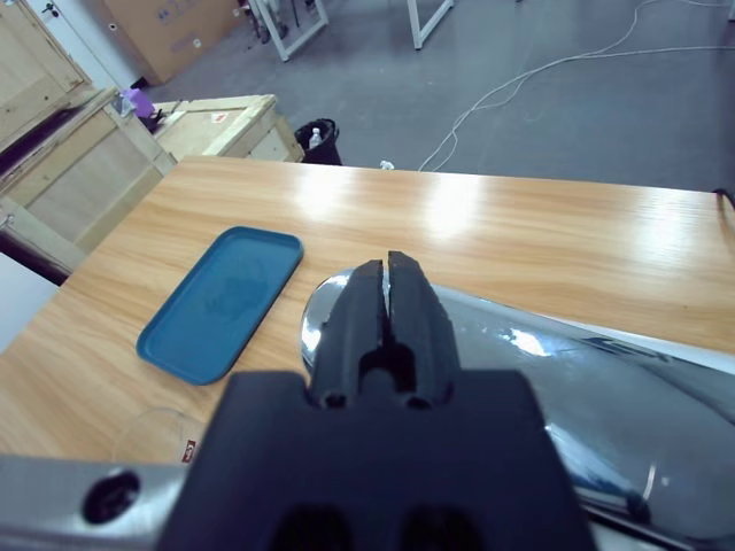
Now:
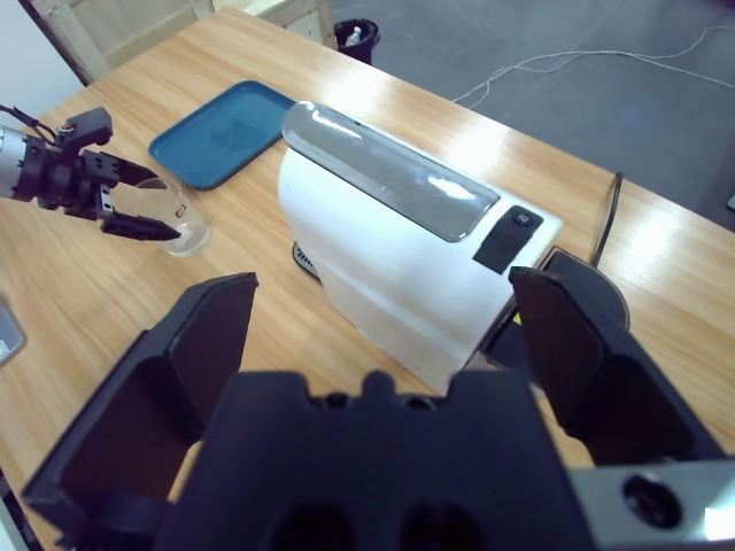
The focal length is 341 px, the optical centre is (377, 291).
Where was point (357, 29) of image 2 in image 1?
[316, 130]
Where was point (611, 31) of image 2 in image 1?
[547, 45]
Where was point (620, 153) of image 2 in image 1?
[615, 148]
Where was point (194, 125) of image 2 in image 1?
[183, 299]
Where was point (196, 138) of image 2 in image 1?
[189, 314]
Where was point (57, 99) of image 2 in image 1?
[31, 312]
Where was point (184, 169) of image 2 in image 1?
[183, 361]
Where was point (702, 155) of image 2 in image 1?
[696, 121]
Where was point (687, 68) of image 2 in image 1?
[636, 48]
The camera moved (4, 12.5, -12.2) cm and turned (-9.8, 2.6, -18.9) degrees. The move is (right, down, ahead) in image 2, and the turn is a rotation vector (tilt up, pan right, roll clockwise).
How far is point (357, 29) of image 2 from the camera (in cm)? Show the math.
Same point in image 1: (316, 130)
Lens distortion: small
Corrected for the turn = (316, 130) rotated by (9.8, -2.6, 18.9) degrees = (365, 36)
Shift in x = 365 − 357 = 8 px, too small to triangulate
Depth by eye ≈ 161.7 cm
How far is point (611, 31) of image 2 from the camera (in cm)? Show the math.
Same point in image 1: (547, 45)
Lens distortion: too large to triangulate
Depth by eye ≈ 196.0 cm
